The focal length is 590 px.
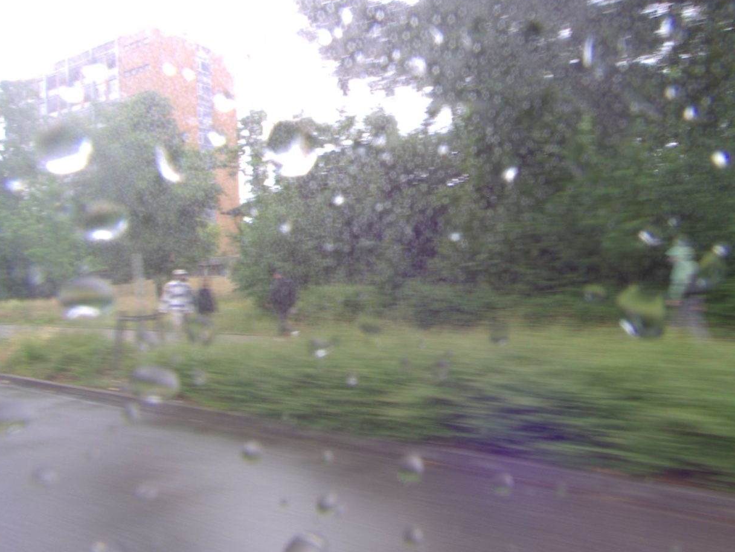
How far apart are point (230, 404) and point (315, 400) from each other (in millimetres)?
1583

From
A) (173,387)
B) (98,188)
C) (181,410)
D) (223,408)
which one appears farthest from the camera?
(98,188)

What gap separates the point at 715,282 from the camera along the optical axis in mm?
9803

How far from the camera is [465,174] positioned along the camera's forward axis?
2701cm

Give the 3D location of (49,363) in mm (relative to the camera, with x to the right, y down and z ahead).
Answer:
(-5788, 1550, 11511)

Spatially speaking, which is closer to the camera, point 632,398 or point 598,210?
point 632,398

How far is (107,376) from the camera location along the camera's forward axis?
1084 centimetres

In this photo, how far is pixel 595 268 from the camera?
458 inches

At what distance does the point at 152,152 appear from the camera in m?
10.1

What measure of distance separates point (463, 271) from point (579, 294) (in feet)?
9.73

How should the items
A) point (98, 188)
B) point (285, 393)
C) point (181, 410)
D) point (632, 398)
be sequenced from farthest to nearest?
point (98, 188) → point (181, 410) → point (285, 393) → point (632, 398)

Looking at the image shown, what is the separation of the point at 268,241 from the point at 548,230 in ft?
45.2

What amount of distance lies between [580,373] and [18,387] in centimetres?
1033

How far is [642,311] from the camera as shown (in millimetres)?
10201

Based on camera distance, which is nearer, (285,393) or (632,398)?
(632,398)

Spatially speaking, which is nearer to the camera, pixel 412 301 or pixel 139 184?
pixel 139 184

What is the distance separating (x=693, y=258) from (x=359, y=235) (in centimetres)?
1526

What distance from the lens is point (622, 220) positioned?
10.2 metres

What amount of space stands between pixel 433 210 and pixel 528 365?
21.2 meters

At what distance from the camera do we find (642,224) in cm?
1002

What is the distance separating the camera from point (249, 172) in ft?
117

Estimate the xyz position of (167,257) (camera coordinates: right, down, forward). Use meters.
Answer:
(-10.96, -0.95, 34.19)

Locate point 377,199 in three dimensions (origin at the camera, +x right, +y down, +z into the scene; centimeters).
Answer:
(48, -300, 2453)
